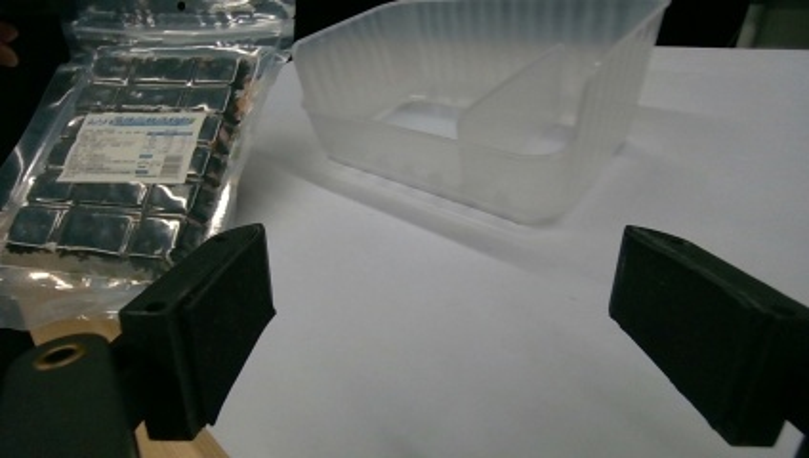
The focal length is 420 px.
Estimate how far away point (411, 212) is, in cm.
27.5
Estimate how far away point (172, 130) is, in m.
0.284
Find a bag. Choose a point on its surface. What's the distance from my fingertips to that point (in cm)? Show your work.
Where the fingertips would meet: at (436, 260), depth ≈ 11.2 cm
Bag: at (123, 163), depth ≈ 27.9 cm
Forward = object depth − fingertip depth = 27.9 − 11.2 = 16.7 cm
Right of the fingertips ≈ -19.9 cm
Down from the fingertips ≈ -5.4 cm
Straight-line distance = √(forward² + right² + down²) = √(16.7² + (-19.9)² + (-5.4)²) = 26.5 cm
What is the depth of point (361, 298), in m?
0.226
